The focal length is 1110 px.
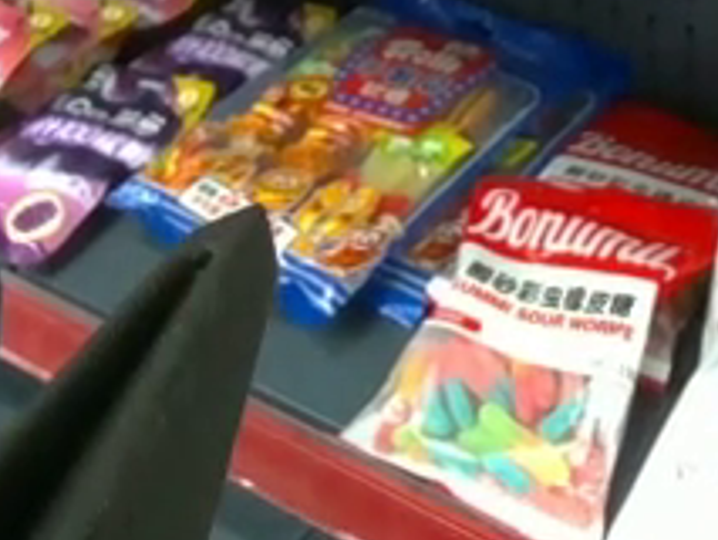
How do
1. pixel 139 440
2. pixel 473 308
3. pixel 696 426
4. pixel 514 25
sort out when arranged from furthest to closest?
pixel 514 25 > pixel 473 308 > pixel 696 426 > pixel 139 440

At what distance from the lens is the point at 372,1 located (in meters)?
0.72

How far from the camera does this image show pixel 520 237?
52.7 cm

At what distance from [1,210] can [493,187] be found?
27.3 centimetres

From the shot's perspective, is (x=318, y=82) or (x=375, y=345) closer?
(x=375, y=345)

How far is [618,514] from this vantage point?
1.464ft

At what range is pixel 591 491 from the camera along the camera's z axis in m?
0.44

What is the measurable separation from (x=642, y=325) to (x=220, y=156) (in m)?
0.26

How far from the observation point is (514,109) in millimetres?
618

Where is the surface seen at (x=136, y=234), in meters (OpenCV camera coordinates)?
(-0.113, -0.018, 0.635)

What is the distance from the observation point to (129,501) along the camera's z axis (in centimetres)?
9.7

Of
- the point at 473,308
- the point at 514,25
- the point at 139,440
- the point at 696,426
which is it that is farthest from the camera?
the point at 514,25

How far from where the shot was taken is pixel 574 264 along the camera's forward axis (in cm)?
50.2

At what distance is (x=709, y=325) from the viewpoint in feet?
1.53

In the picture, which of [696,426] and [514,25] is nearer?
[696,426]

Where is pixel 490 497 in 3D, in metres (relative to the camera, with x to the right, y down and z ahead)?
(0.056, 0.095, 0.461)

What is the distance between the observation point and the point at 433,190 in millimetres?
582

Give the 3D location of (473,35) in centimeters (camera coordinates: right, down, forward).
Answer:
(7.1, -14.0, 67.1)

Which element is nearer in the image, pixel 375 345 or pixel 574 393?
pixel 574 393

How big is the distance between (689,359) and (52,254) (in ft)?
1.13

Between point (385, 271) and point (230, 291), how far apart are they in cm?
44.7

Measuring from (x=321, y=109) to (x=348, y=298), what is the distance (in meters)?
0.14
